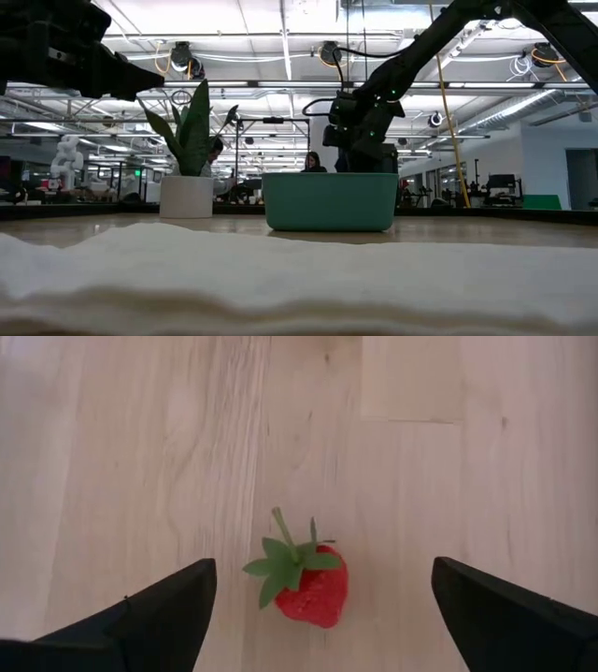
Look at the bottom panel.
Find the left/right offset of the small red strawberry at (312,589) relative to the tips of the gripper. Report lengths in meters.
It's 0.003 m left.
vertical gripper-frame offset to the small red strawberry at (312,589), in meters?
Looks like 0.010 m down.
